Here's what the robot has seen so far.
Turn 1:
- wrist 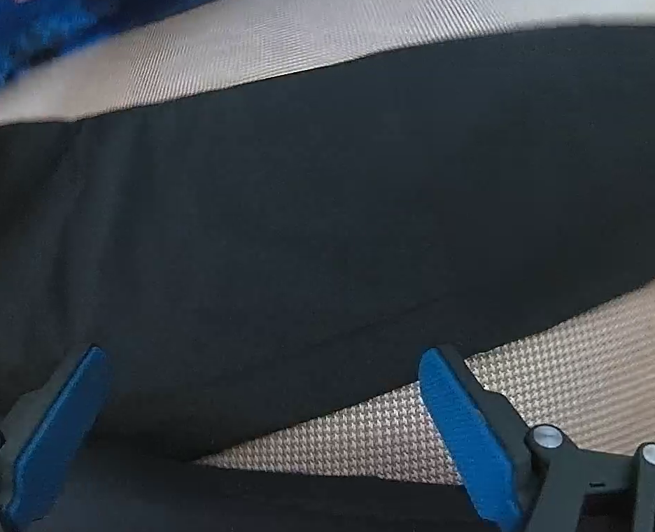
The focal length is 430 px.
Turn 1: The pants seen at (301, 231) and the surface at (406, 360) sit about 0.077 metres from each other.
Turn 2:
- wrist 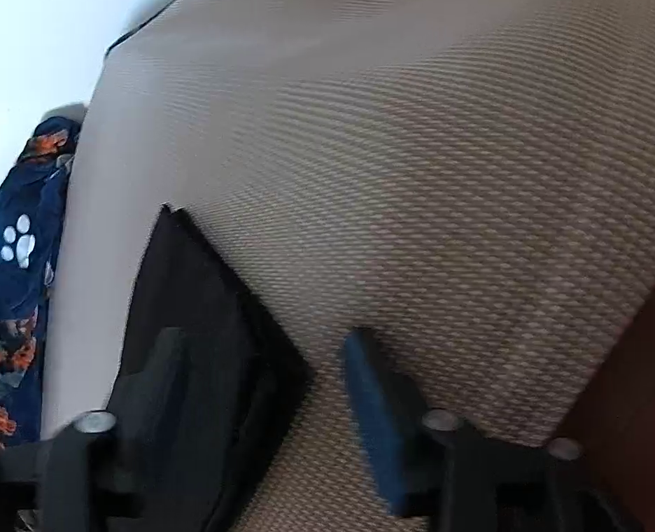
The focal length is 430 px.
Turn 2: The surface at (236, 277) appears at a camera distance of 0.165 metres.
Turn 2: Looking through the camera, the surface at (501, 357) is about 0.101 metres away.
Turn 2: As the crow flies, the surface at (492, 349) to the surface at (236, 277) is 0.100 metres.
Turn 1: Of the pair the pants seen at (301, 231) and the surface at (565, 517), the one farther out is the pants seen at (301, 231).
